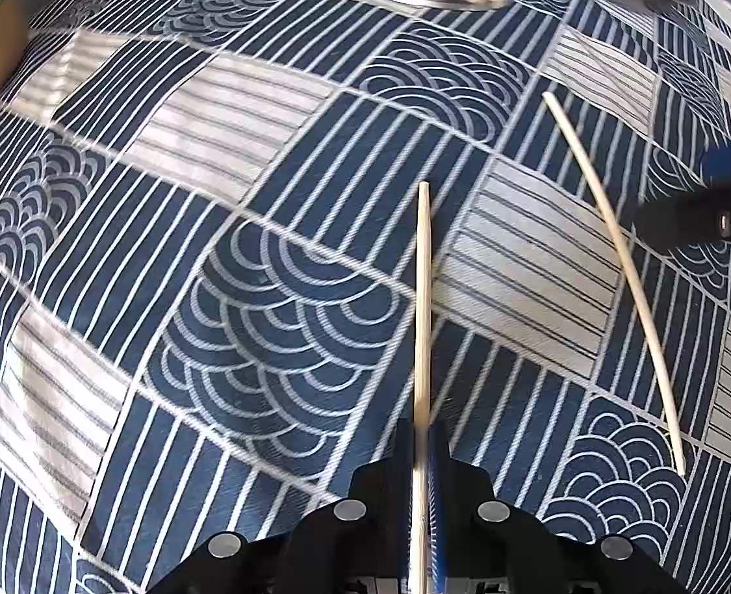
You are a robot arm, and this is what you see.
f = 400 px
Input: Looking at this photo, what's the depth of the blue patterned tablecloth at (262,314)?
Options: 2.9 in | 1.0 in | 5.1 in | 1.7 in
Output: 5.1 in
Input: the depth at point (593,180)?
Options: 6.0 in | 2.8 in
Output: 6.0 in
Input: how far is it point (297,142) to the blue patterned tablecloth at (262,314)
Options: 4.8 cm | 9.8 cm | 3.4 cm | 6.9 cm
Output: 6.9 cm
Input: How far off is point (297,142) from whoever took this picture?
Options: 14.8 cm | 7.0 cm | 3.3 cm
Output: 14.8 cm
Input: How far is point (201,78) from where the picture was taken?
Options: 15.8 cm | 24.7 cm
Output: 15.8 cm
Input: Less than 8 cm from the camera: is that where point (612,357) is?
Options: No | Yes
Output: No
